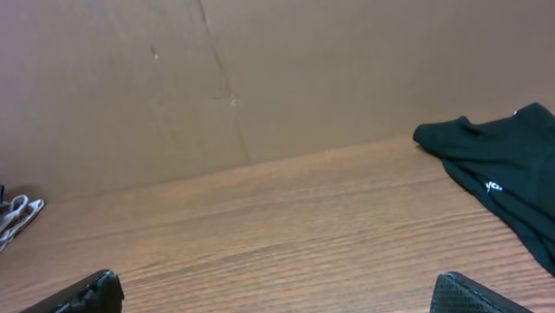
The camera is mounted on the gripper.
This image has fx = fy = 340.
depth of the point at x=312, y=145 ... 24.8 inches
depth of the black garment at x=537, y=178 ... 14.5 inches
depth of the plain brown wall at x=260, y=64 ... 22.3 inches
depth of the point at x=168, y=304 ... 14.2 inches
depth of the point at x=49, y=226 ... 24.1 inches
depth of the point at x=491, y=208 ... 14.7 inches
